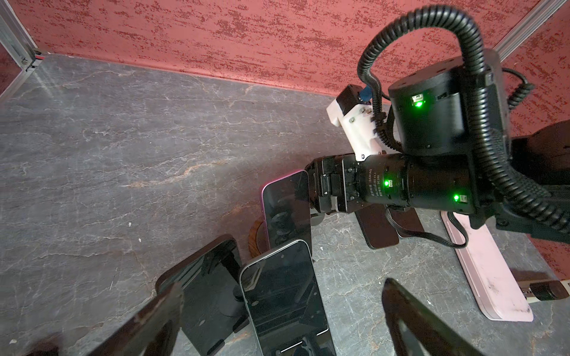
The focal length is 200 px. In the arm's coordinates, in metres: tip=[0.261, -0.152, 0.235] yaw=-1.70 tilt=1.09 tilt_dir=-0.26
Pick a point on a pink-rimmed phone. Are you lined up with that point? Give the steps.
Pink-rimmed phone: pixel (286, 209)
Spot straight below the gripper: (252, 309)
Error right in the image ≈ 0.038 m
Error up in the image ≈ 0.103 m
Image right, in the arm's axes = (cos(yaw), sin(yaw)) = (cos(-1.70), sin(-1.70)) = (-0.129, -0.992)
Image up, in the arm's axes = (-sin(yaw), cos(yaw)) = (0.992, -0.129)
Move = error right × image right + error up × image up = 0.038 × (-0.129, -0.992) + 0.103 × (0.992, -0.129) = (0.097, -0.051) m
Target = tip + move = (0.261, -0.152) + (0.097, -0.051) = (0.358, -0.203) m
Distance to move = √(0.097² + (-0.051)²) = 0.110 m
Lined up (within 0.02 m)? 0.110 ≥ 0.02, so no
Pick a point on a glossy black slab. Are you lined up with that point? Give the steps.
Glossy black slab: pixel (203, 286)
Spot straight below the gripper: (252, 309)
Error right in the image ≈ -0.046 m
Error up in the image ≈ 0.017 m
Image right, in the arm's axes = (cos(yaw), sin(yaw)) = (cos(-1.70), sin(-1.70)) = (-0.129, -0.992)
Image up, in the arm's axes = (-sin(yaw), cos(yaw)) = (0.992, -0.129)
Move = error right × image right + error up × image up = -0.046 × (-0.129, -0.992) + 0.017 × (0.992, -0.129) = (0.023, 0.043) m
Target = tip + move = (0.261, -0.152) + (0.023, 0.043) = (0.284, -0.109) m
Distance to move = √(0.023² + 0.043²) = 0.049 m
Lined up (within 0.02 m)? 0.049 ≥ 0.02, so no
